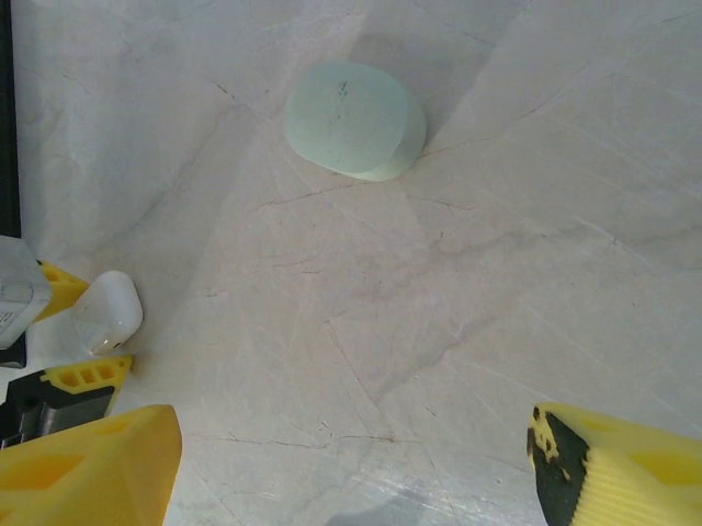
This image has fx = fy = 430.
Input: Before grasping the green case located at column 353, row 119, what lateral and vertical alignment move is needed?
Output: Right: 0.0 inches, up: 2.0 inches.
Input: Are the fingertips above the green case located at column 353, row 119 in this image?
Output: No.
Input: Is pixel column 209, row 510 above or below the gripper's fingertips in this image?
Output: Below.
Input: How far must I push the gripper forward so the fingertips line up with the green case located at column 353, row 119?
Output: About 3.9 inches.
